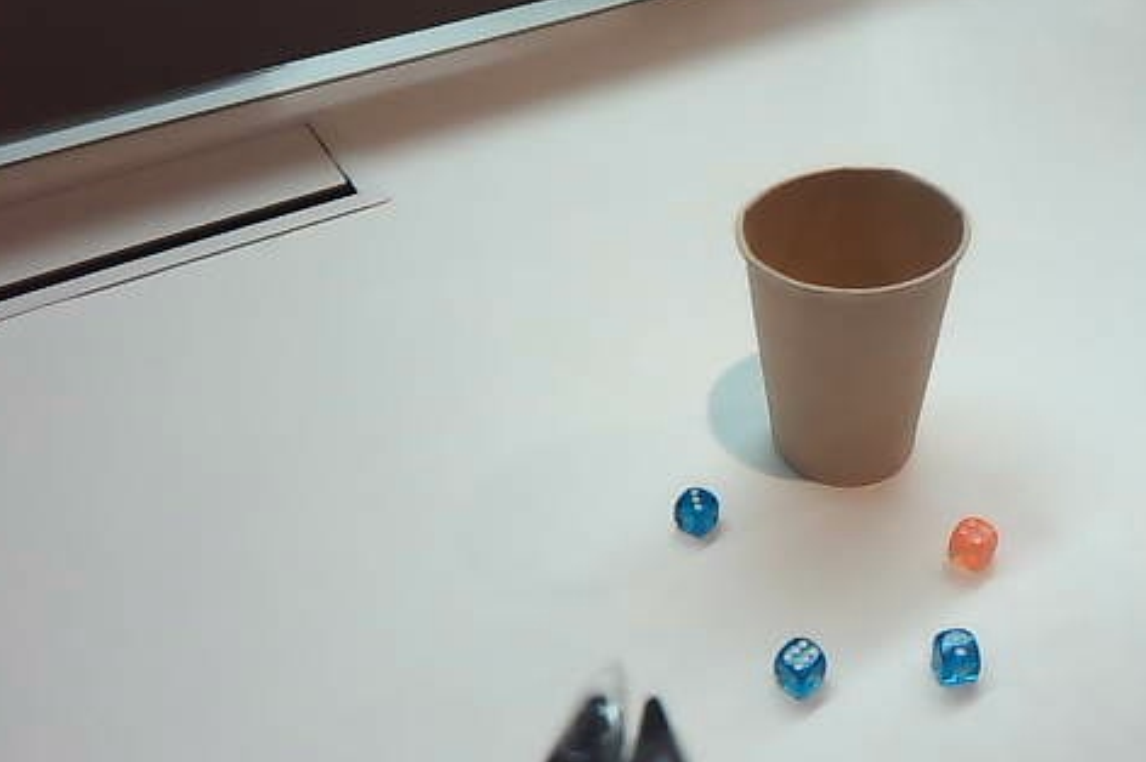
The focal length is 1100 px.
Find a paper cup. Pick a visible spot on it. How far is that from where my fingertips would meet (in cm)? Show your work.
Where the fingertips would meet: at (619, 743), depth ≈ 9.5 cm
Paper cup: at (848, 251), depth ≈ 39.4 cm
Forward = object depth - fingertip depth = 39.4 - 9.5 = 29.9 cm
Right of the fingertips ≈ 5.3 cm
Down from the fingertips ≈ -5.6 cm
Total distance = sqrt(forward^2 + right^2 + down^2) = sqrt(29.9^2 + 5.3^2 + (-5.6)^2) = 30.9 cm
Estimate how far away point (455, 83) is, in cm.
65.3
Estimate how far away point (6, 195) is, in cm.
56.6
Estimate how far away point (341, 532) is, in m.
0.377
